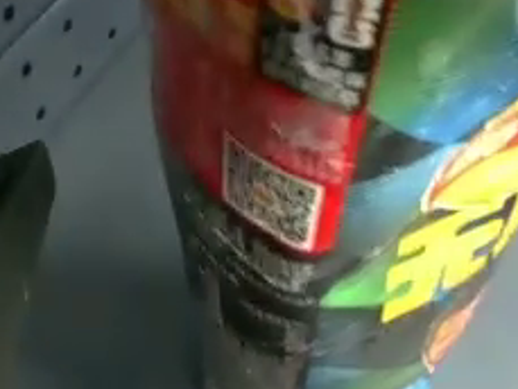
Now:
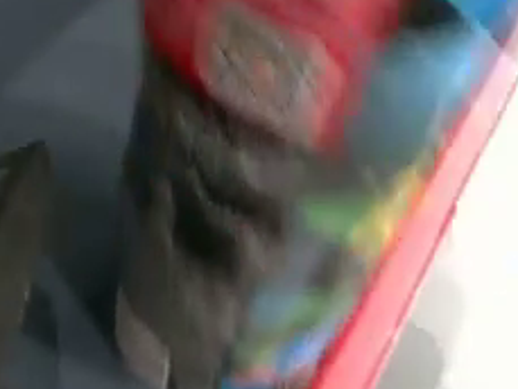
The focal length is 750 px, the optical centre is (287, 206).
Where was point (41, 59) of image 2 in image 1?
hidden
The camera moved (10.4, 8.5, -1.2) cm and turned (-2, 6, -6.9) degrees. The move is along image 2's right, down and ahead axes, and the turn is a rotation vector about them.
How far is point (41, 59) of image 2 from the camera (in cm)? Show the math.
Same point in image 1: hidden, so can't triangulate
Depth ≈ 27.9 cm
